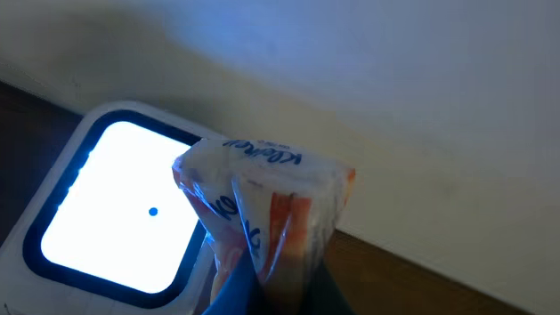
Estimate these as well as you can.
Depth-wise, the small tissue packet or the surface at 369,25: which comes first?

The small tissue packet

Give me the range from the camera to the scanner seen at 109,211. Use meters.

0.137 metres

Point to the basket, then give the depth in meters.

The camera can't see the basket from here.

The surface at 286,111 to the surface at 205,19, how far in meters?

0.071 metres

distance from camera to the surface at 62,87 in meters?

0.226 metres

